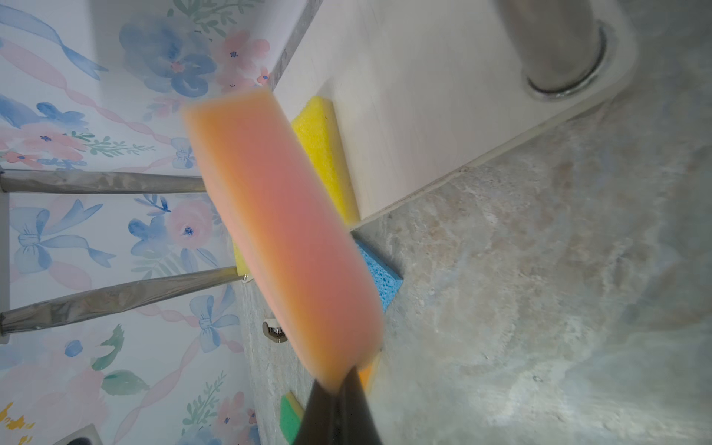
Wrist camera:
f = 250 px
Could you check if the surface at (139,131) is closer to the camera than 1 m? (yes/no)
Yes.

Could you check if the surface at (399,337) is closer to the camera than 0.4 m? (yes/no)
Yes.

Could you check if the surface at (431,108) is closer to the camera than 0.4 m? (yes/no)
Yes.

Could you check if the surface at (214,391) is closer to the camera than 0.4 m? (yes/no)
No.

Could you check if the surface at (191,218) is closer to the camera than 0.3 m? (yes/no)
No.

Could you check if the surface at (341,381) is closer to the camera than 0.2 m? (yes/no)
Yes.

